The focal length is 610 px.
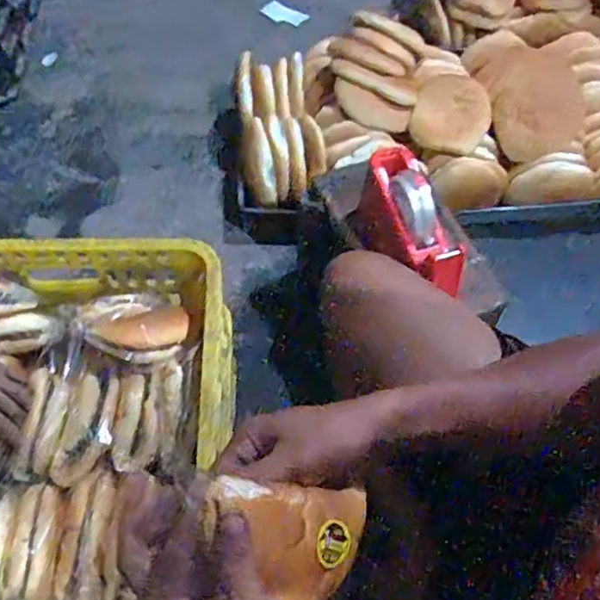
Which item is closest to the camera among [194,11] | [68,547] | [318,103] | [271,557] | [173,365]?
[271,557]

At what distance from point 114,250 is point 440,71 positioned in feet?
2.45

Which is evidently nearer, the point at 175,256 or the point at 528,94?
the point at 175,256

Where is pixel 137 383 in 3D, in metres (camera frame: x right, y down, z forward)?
(-0.190, 0.101, 0.724)

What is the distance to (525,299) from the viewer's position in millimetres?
953

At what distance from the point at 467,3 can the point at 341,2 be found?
0.50m

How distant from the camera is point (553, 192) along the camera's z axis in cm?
115.6

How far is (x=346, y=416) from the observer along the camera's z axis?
0.43 meters

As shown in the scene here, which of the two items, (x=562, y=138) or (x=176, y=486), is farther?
(x=562, y=138)

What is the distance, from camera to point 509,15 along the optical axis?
1335 mm

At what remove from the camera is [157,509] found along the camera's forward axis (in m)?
0.69

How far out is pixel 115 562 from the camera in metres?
0.66

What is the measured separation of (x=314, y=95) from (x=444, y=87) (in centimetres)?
24.5

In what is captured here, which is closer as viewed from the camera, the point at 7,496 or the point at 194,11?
the point at 7,496

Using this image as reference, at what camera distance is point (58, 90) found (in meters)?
1.42

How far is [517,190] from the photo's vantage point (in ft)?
3.81

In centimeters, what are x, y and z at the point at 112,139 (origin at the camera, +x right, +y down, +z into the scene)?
(-39.2, -33.1, 136.0)

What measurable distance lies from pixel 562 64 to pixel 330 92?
51.9 cm

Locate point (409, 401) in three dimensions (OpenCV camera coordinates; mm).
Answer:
(80, 75, 437)

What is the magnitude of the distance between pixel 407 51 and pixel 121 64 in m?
0.71

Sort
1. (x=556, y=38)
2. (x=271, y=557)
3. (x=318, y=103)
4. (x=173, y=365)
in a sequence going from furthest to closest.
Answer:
(x=556, y=38) → (x=318, y=103) → (x=173, y=365) → (x=271, y=557)

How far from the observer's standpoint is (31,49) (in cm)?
139.4

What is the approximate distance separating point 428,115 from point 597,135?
33.4 centimetres
